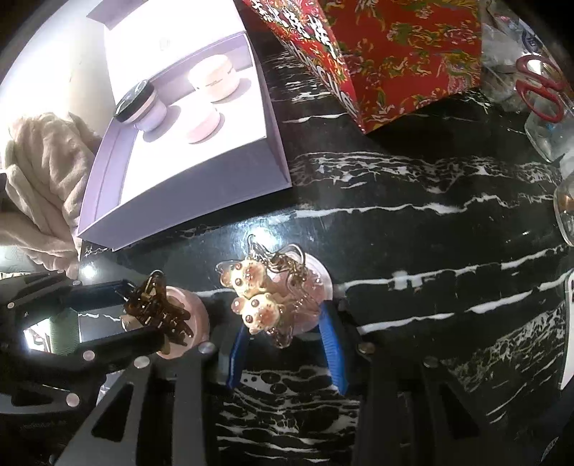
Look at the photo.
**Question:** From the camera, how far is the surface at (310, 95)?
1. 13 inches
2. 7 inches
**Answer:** 2. 7 inches

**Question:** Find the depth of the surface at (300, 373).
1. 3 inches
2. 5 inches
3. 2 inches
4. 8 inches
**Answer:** 2. 5 inches

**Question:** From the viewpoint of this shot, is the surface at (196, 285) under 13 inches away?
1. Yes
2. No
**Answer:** 1. Yes

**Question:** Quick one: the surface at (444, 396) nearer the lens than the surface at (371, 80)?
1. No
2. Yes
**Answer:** 2. Yes

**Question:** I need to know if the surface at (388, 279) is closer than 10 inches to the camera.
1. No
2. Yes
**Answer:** 2. Yes

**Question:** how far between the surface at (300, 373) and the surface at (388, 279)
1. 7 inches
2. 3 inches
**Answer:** 2. 3 inches

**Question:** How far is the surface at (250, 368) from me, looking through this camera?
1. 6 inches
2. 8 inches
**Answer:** 1. 6 inches

